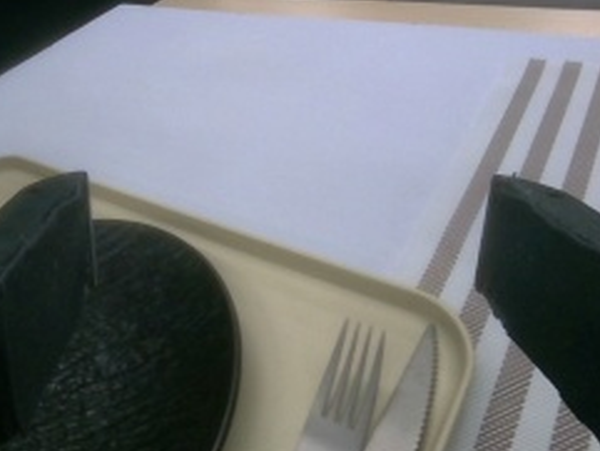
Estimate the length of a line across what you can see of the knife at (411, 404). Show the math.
Actual size ≈ 1.4 cm
Edges: (394, 396), (429, 413)
Size in the image = √((429 − 394)² + (413 − 396)²) = 39 px
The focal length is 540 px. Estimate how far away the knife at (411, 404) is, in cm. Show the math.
Distance from the camera = focal length × actual size / size in the image = 540 × 1.4 / 39 = 19.4 cm
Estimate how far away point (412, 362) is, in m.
0.226
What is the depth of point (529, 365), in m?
0.221
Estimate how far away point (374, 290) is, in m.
0.258
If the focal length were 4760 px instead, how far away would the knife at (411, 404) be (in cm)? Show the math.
Distance from the camera = focal length × actual size / size in the image = 4760 × 1.4 / 39 = 170.9 cm
